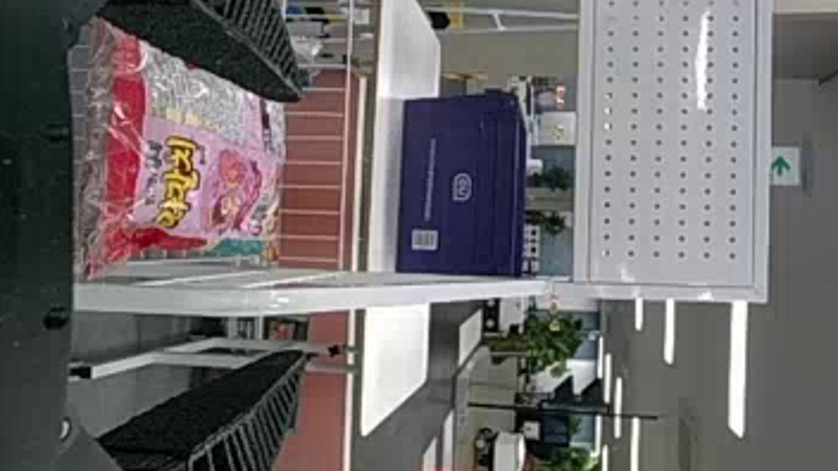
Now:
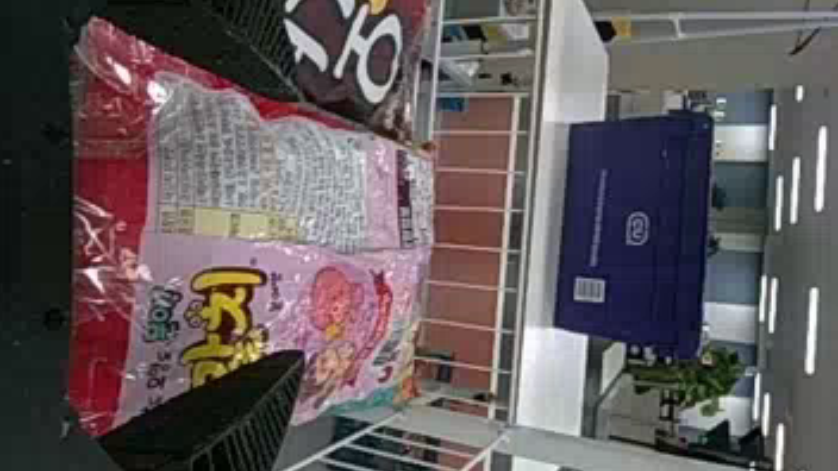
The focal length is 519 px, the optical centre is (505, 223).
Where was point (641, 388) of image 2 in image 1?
[498, 358]
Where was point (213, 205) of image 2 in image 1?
[173, 107]
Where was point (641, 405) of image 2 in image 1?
[499, 374]
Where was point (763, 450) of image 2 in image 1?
[601, 397]
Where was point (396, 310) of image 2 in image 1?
[263, 186]
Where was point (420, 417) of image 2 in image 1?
[281, 273]
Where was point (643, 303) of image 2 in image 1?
[468, 247]
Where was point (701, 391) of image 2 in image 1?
[550, 355]
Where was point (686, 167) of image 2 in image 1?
[498, 136]
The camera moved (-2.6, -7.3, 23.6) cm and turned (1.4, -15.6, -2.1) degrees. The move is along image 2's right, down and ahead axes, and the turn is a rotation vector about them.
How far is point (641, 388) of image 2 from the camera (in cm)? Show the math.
In image 1: (498, 358)
Lens distortion: small
With the camera's turn undone = (498, 358) rotated by (-1.4, 15.6, 2.1) degrees = (637, 379)
Disparity in y = 379 - 388 = -9 px, too small to triangulate
Depth by eye ≈ 738.4 cm
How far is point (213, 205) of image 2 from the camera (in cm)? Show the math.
In image 1: (173, 107)
Lens distortion: small
With the camera's turn undone = (173, 107) rotated by (-1.4, 15.6, 2.1) degrees = (351, 125)
Disparity in x = 351 - 213 = 138 px
Pixels from centre = 351 - 505 = -154 px
Depth = (focal length * move right - pixels from centre * move ahead) / disparity = (519 * (-2.6) - (-154) * 23.6) / 138 = (-1349.4 - (-3634.4)) / 138 = 2285 / 138 = 16.6 cm
